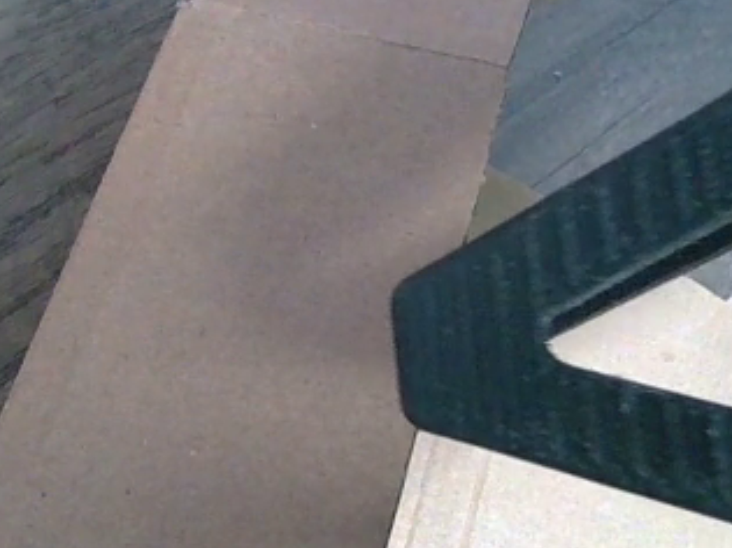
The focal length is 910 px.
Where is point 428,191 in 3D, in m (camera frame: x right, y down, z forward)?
(0.008, -0.011, 0.120)

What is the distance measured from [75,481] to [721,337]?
7.91 inches

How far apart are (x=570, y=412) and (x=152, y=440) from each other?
0.169 ft

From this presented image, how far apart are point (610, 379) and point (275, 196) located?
0.055 metres

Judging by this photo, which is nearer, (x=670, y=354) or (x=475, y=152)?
(x=475, y=152)

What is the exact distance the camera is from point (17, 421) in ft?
0.368

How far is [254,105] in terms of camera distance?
0.126 meters

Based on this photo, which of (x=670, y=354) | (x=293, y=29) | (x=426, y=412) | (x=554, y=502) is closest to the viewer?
(x=426, y=412)

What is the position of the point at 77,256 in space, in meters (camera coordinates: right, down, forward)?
(-0.038, -0.002, 0.120)

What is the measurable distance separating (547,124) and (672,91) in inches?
2.11

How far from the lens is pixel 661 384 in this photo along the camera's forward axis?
243 millimetres

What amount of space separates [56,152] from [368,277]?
0.330 ft

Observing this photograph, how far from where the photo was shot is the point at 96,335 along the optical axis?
0.115 m

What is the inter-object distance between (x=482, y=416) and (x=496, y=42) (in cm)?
6.3

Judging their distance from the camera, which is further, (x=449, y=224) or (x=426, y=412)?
(x=449, y=224)

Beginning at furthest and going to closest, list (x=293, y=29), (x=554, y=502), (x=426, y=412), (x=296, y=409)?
(x=554, y=502) → (x=293, y=29) → (x=296, y=409) → (x=426, y=412)

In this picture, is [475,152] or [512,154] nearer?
[475,152]

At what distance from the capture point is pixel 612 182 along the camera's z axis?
0.083m

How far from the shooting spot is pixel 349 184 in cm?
12.1

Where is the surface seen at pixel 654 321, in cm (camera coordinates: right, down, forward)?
(7.7, 1.3, 24.6)

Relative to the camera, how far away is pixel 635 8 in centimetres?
28.3

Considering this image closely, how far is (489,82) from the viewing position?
0.410 feet

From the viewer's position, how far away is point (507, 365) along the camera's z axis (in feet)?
0.280
